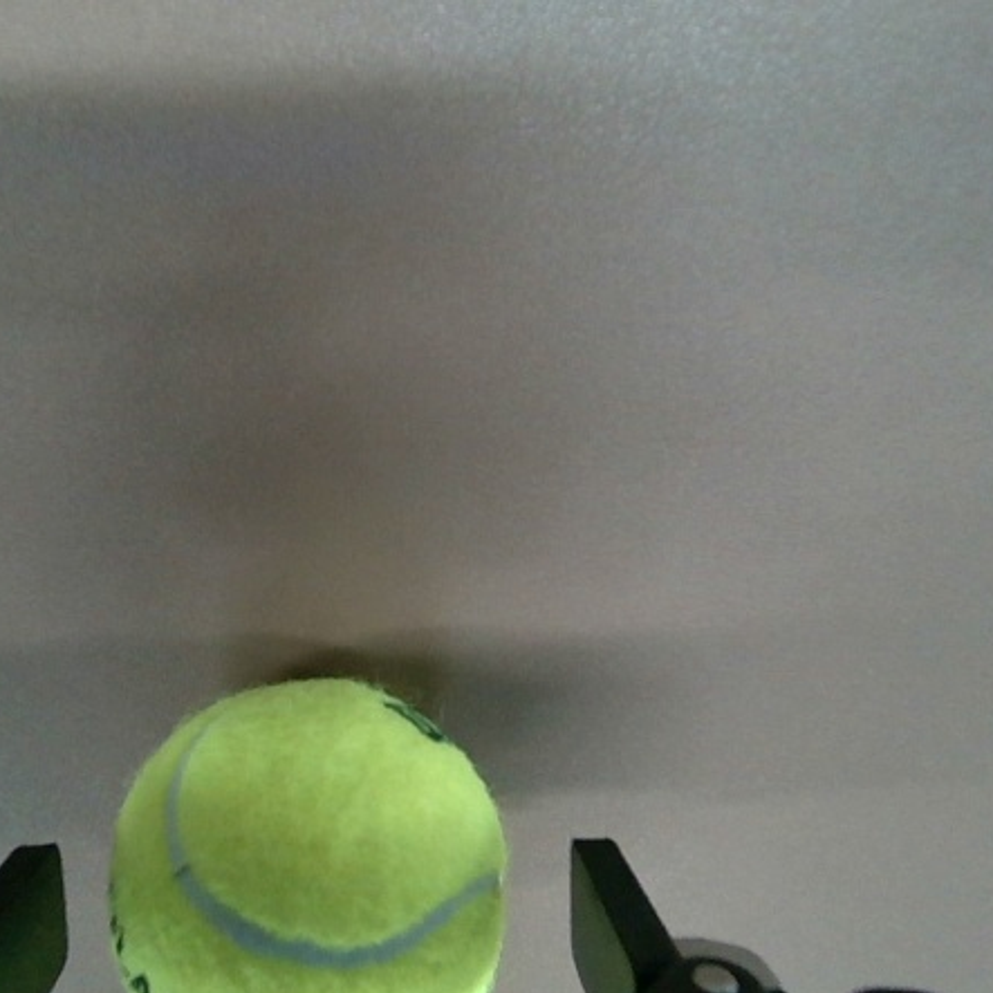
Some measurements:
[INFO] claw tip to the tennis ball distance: 4.3 centimeters.
